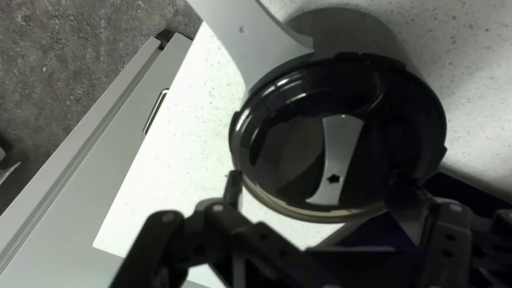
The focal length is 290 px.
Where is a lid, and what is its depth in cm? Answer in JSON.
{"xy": [338, 129], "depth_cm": 13.0}
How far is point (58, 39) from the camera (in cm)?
120.8
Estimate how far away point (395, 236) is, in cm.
34.9
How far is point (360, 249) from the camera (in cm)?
9.7
